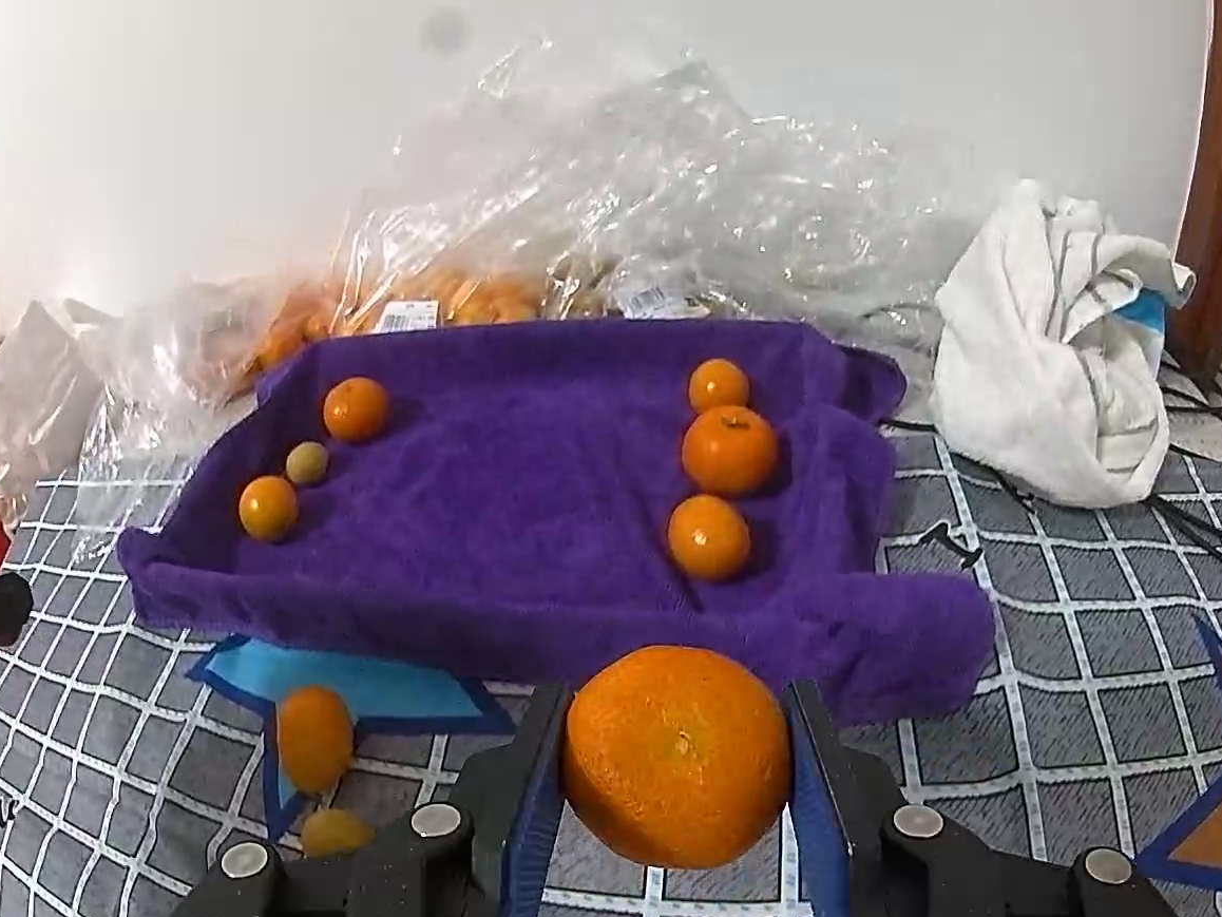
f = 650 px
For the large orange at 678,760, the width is 4 cm.
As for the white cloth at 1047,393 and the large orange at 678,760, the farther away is the white cloth.
